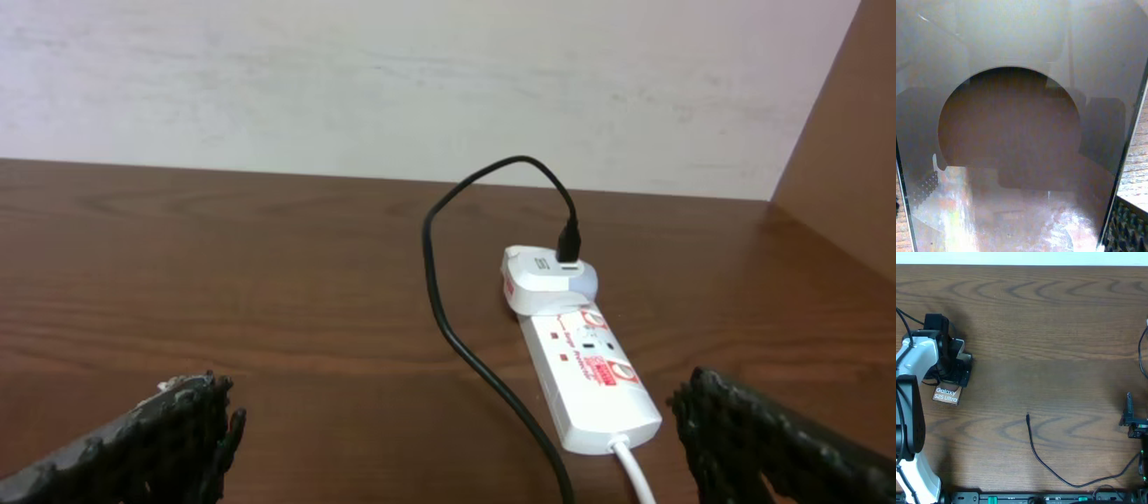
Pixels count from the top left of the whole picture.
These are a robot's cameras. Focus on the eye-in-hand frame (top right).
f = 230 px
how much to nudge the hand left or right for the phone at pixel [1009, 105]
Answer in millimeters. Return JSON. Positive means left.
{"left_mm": -5}
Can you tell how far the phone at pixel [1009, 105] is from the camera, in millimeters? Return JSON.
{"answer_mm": 78}
